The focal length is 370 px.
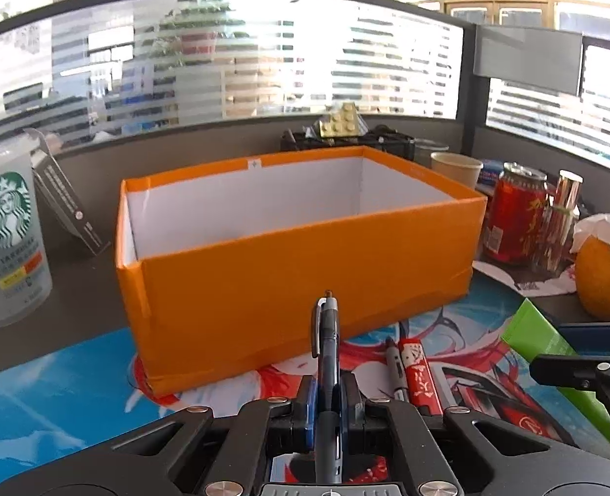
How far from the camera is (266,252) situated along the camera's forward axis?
207mm

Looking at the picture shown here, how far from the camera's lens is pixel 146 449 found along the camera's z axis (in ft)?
0.226

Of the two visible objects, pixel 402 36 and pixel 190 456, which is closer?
pixel 190 456

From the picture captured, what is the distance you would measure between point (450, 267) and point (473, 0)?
4.879 metres

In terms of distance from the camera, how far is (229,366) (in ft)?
0.751

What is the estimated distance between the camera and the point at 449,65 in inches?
24.07

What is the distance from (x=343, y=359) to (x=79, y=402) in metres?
0.200

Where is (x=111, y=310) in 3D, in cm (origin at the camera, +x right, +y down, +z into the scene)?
(-18.6, 5.4, 31.2)

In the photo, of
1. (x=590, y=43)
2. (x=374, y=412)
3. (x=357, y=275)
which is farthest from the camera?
(x=590, y=43)

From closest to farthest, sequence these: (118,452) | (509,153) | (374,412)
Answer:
(118,452) → (374,412) → (509,153)

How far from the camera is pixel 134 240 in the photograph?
13.90 inches

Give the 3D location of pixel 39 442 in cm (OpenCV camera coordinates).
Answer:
(-18.6, 12.3, 17.4)

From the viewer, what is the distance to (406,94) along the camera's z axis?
604mm

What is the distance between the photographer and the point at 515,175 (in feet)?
1.141

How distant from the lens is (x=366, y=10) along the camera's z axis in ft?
1.655

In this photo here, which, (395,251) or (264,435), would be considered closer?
(264,435)

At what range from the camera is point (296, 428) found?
0.295 feet

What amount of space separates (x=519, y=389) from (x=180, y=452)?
0.808ft

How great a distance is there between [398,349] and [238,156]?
37.6 centimetres

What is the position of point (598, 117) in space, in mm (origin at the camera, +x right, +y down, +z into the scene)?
(460, -232, 420)

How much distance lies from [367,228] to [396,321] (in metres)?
0.099

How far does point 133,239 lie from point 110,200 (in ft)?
0.553

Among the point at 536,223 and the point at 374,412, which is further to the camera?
the point at 536,223
